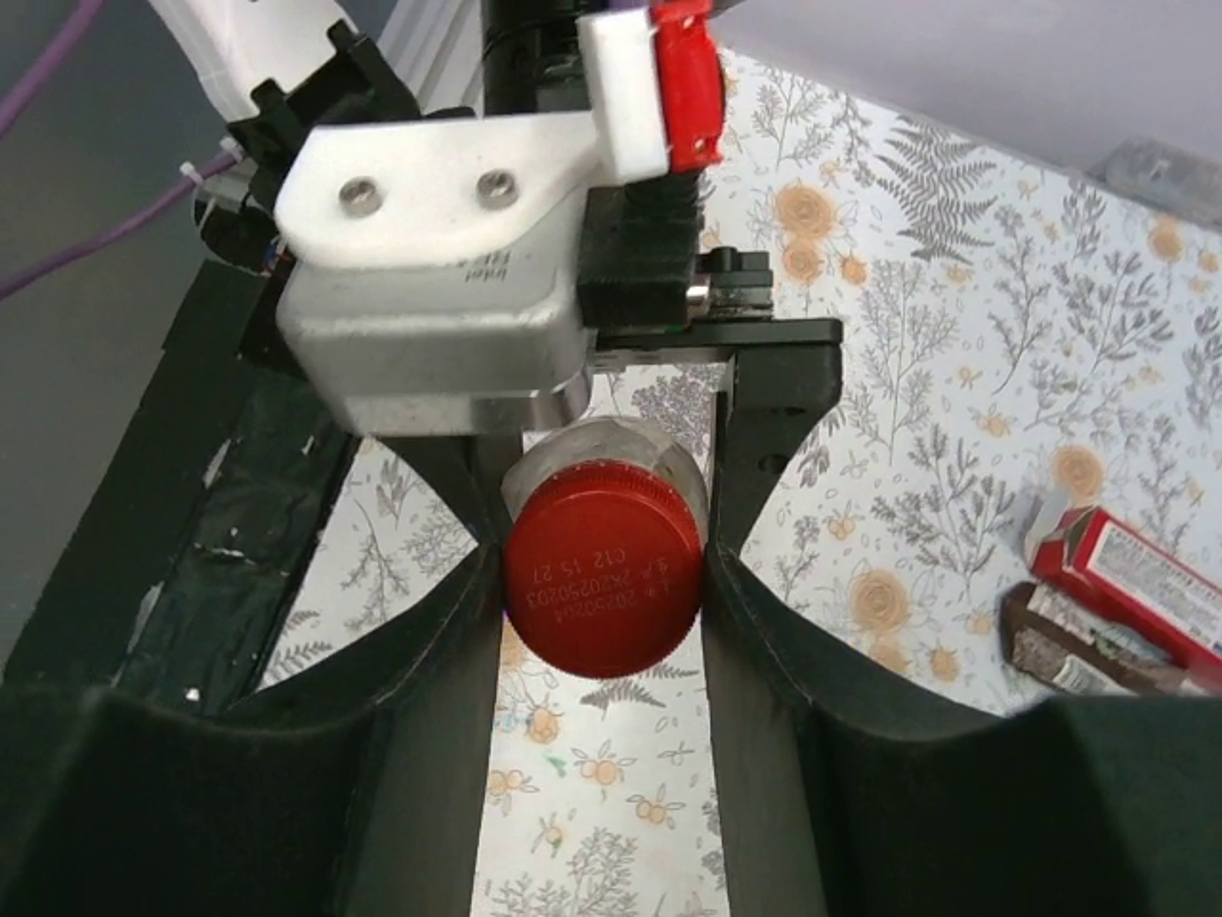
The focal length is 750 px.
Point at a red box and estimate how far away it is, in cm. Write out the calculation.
Pixel: (1083, 553)
Edge pixels: (1115, 621), (1160, 548)
Size in pixels = sqrt((1160 - 1115)^2 + (621 - 548)^2) = 86 px
Actual size ≈ 5.4 cm
Distance = focal length * actual size / size in pixels = 750 * 5.4 / 86 = 47.1 cm
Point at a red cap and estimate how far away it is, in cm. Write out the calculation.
Pixel: (604, 554)
Edge pixels: (603, 461), (603, 677)
Size in pixels = 677 - 461 = 216 px
Actual size ≈ 4.2 cm
Distance = focal length * actual size / size in pixels = 750 * 4.2 / 216 = 14.6 cm
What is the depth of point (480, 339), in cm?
9.9
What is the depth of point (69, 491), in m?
0.42
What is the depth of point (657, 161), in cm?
9.1
